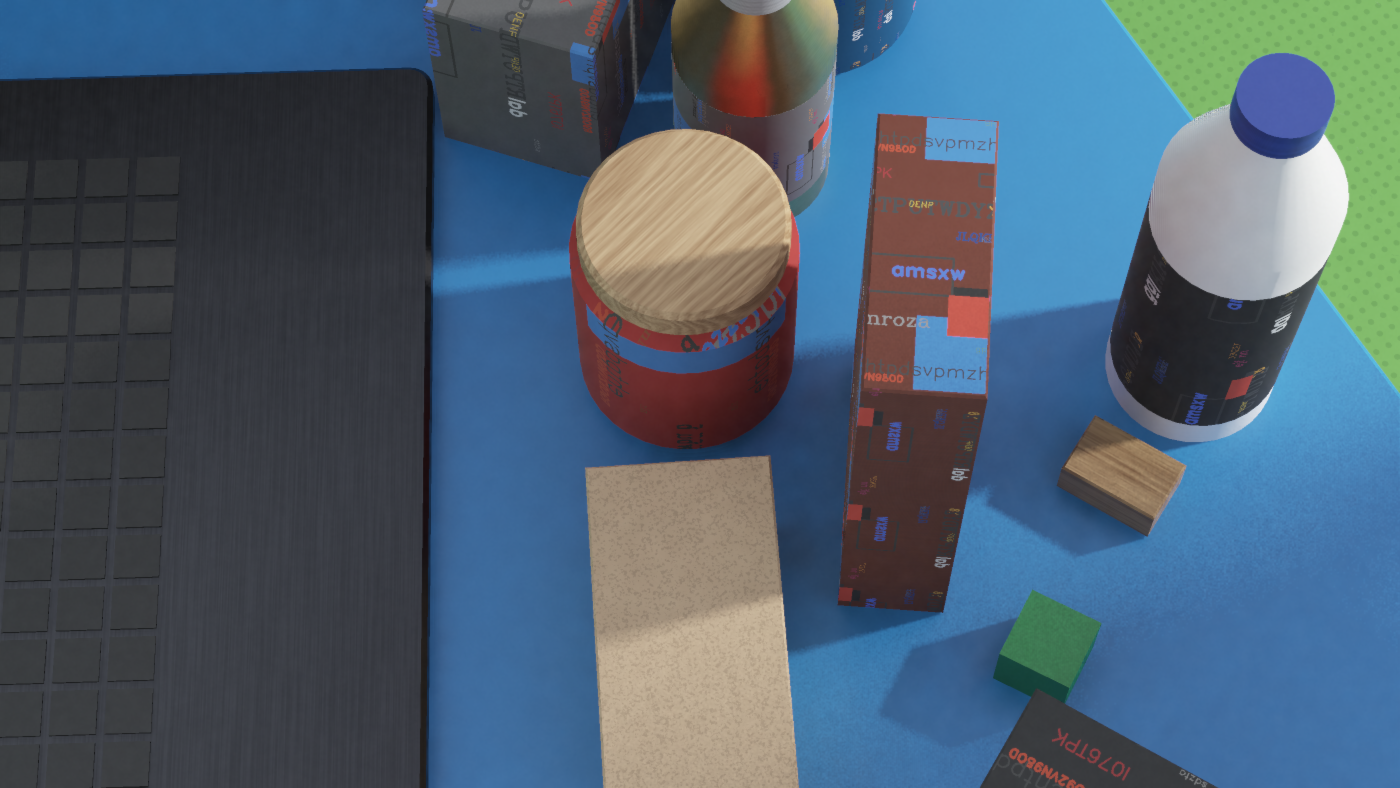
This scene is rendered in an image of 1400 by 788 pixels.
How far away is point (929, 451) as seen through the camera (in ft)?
2.902

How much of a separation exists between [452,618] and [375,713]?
47 mm

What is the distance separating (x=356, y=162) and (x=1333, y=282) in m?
1.076

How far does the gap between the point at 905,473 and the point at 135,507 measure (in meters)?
0.291

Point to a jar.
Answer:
[685, 288]

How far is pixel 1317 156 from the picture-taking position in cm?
89.6

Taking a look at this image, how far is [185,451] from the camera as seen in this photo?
1030mm

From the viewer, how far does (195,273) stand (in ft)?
3.475

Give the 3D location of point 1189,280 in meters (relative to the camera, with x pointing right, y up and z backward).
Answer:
(0.160, 0.037, -0.937)

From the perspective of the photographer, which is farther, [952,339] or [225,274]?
[225,274]

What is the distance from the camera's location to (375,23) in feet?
3.663

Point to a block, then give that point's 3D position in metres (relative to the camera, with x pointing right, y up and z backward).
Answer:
(1121, 475), at (0.149, -0.029, -1.018)

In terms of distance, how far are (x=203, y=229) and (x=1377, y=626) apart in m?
0.450

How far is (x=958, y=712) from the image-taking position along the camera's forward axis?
1.001m

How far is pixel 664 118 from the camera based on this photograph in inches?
43.24

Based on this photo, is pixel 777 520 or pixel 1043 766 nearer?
pixel 1043 766

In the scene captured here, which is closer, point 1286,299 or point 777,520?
point 1286,299

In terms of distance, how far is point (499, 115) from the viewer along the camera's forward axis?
1.064 m

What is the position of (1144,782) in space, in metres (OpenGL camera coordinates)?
(0.129, -0.112, -0.831)
